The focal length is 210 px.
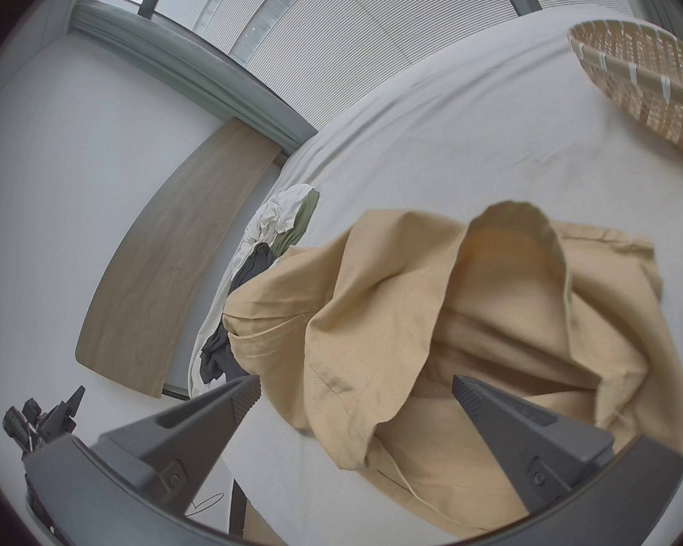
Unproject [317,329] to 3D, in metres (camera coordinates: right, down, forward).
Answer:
(-0.019, 0.044, 0.156)

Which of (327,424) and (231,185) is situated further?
(231,185)

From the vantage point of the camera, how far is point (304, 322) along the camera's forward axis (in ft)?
0.65

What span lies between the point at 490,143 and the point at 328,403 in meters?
0.30

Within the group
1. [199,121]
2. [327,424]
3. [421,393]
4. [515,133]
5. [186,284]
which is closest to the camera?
[327,424]

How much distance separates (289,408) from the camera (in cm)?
19.5

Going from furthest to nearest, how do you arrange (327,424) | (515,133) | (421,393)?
(515,133) > (421,393) > (327,424)

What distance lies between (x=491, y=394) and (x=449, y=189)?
21.2 centimetres

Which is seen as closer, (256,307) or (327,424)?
(327,424)

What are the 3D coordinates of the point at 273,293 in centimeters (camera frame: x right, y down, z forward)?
(-6.3, 1.9, 18.6)

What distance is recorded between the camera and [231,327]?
0.22m

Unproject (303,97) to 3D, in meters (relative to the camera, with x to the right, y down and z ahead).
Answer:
(-0.238, -1.022, 0.984)

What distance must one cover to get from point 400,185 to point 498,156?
136 mm

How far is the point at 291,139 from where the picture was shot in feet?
3.79

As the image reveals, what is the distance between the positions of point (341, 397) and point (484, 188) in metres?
0.22

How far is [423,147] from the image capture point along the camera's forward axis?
276 millimetres

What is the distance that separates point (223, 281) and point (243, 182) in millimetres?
571

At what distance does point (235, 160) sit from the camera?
101.1 centimetres

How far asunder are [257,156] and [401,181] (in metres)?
1.17

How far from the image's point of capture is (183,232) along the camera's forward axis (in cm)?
78.7

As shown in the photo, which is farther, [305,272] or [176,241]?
[176,241]

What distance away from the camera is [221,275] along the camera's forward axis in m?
0.89

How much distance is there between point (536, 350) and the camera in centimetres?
8.1
